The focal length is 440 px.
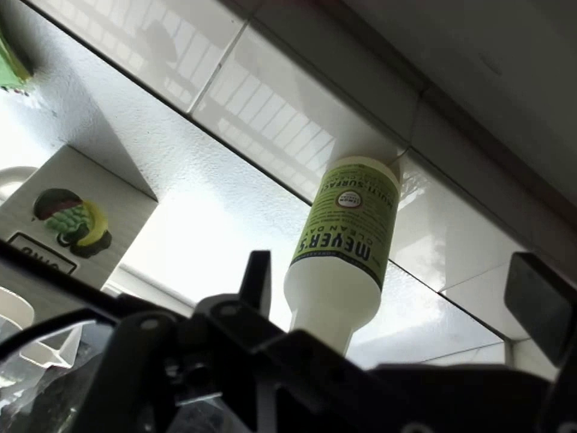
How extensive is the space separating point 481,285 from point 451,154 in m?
0.141

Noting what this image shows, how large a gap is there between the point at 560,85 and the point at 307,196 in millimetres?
237

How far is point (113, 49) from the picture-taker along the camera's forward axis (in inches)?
13.96

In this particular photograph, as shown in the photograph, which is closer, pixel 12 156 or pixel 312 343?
pixel 312 343

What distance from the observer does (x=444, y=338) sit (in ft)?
1.694

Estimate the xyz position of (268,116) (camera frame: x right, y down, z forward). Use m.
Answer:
(-0.016, -0.081, 0.358)

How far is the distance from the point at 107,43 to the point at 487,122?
337mm

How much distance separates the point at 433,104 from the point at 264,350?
0.358 metres

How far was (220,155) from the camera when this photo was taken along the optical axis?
15.80 inches

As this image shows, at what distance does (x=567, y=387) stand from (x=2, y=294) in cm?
41.9

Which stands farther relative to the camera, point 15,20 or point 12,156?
point 12,156

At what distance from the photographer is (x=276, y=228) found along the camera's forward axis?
0.455 m

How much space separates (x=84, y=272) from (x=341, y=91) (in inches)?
10.88

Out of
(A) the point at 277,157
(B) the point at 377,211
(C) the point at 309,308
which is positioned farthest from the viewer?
(A) the point at 277,157

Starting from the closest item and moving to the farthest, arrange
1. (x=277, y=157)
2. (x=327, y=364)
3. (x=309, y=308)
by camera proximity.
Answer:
1. (x=327, y=364)
2. (x=309, y=308)
3. (x=277, y=157)

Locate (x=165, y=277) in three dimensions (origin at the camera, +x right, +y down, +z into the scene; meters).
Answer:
(-0.166, 0.083, 0.602)

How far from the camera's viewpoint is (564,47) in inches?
13.67

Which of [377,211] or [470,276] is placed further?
[470,276]

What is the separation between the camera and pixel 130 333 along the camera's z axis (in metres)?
0.105

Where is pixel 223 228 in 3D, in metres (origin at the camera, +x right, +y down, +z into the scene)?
(-0.071, 0.013, 0.482)

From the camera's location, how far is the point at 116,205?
1.483 ft

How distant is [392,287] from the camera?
0.472 meters

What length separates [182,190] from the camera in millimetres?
453
